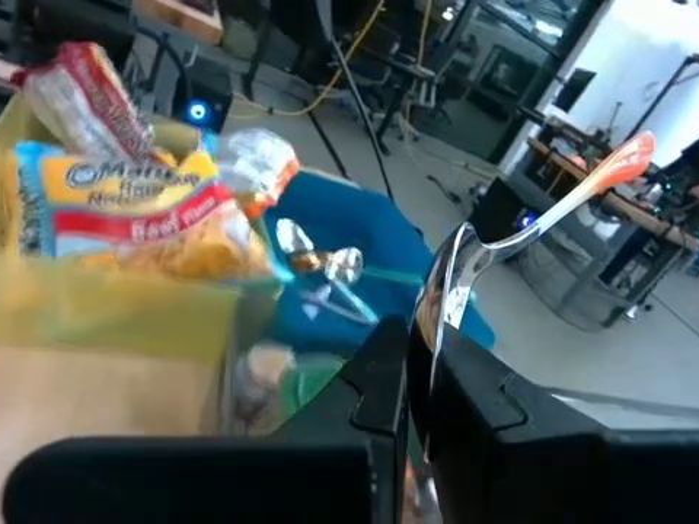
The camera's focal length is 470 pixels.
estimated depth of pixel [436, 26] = 4.12 m.
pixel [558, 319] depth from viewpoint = 3.01 m.
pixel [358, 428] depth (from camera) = 0.06 m.
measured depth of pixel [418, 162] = 4.70 m.
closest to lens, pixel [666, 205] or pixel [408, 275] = Pixel [408, 275].
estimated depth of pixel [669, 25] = 4.10 m.
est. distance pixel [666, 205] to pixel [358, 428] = 3.52 m.
